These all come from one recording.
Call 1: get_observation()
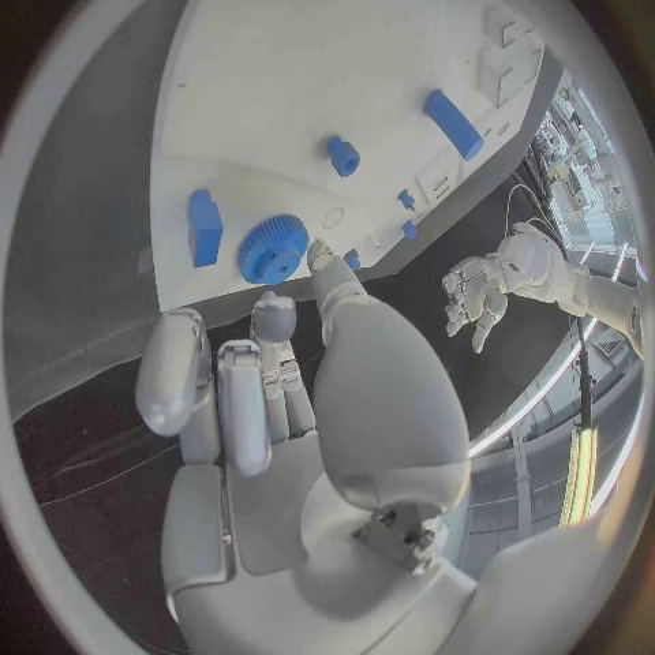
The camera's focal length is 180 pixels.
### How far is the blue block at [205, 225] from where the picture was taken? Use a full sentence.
The blue block at [205, 225] sits 64 mm from the camera.

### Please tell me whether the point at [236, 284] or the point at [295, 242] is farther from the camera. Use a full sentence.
Of the point at [236, 284] and the point at [295, 242], the camera is farther from the point at [236, 284].

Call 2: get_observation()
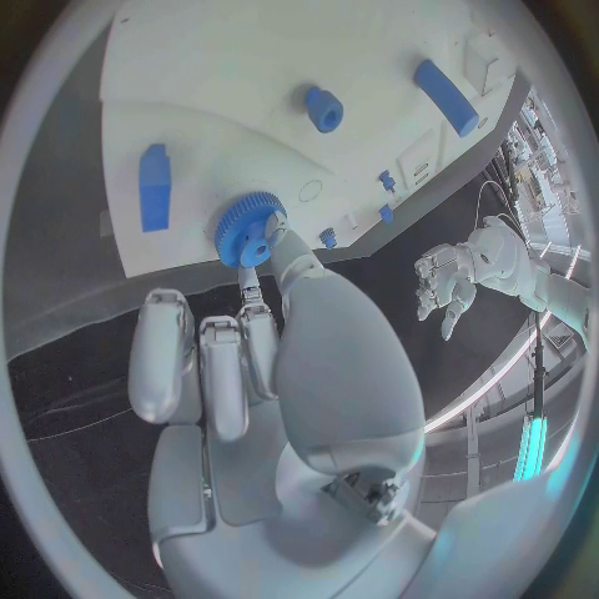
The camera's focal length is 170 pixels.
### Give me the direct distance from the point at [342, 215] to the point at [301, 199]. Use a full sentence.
The Euclidean distance from the point at [342, 215] to the point at [301, 199] measures 93 mm.

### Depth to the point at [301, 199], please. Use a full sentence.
The image puts the point at [301, 199] at a depth of 139 mm.

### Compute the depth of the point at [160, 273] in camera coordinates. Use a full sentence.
As far as I can tell, the point at [160, 273] is 129 mm from the camera.

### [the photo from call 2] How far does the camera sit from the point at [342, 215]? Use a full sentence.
The range from the camera to the point at [342, 215] is 209 mm.

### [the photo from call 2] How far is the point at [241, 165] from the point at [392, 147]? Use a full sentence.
The vector from the point at [241, 165] to the point at [392, 147] has a length of 140 mm.

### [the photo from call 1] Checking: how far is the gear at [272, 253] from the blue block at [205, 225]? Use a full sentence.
In the real scene, the gear at [272, 253] and the blue block at [205, 225] are separated by 62 mm, point to point.

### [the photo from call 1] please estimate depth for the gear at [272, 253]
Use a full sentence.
Measured from the camera, the gear at [272, 253] is 123 mm away.

